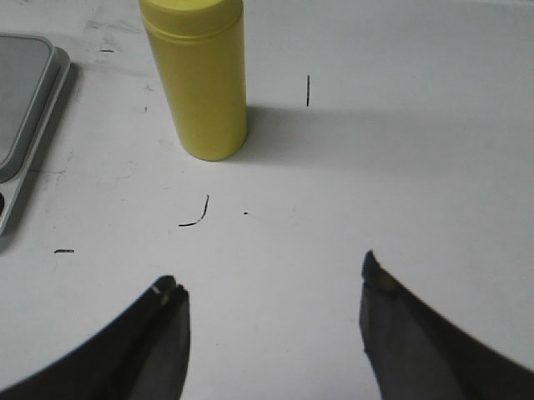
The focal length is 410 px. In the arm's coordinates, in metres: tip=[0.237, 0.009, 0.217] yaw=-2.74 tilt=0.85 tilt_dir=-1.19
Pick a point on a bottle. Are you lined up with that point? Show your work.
Bottle: at (195, 35)
Where the gripper would land if lowered straight down: (269, 368)
Gap right in the image: about -0.040 m
Gap up in the image: about 0.167 m
Image right, in the arm's axes = (cos(yaw), sin(yaw)) = (cos(-2.74), sin(-2.74)) = (-0.920, -0.391)
Image up, in the arm's axes = (-sin(yaw), cos(yaw)) = (0.391, -0.920)
Move = gap right * image right + gap up * image up = -0.040 * (-0.920, -0.391) + 0.167 * (0.391, -0.920) = (0.102, -0.138) m
Goal = tip + move = (0.237, 0.009) + (0.102, -0.138) = (0.339, -0.129) m
Distance to move = sqrt(0.102^2 + (-0.138)^2) = 0.172 m
Lined up (within 0.02 m)? 0.172 >= 0.02, so no
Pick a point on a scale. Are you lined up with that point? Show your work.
Scale: at (34, 67)
Where the gripper would land if lowered straight down: (269, 368)
Gap right in the image: about -0.201 m
Gap up in the image: about 0.244 m
Image right, in the arm's axes = (cos(yaw), sin(yaw)) = (cos(-2.74), sin(-2.74)) = (-0.920, -0.391)
Image up, in the arm's axes = (-sin(yaw), cos(yaw)) = (0.391, -0.920)
Move = gap right * image right + gap up * image up = -0.201 * (-0.920, -0.391) + 0.244 * (0.391, -0.920) = (0.280, -0.146) m
Goal = tip + move = (0.237, 0.009) + (0.280, -0.146) = (0.517, -0.137) m
Distance to move = sqrt(0.280^2 + (-0.146)^2) = 0.316 m
Lined up (within 0.02 m)? 0.316 >= 0.02, so no
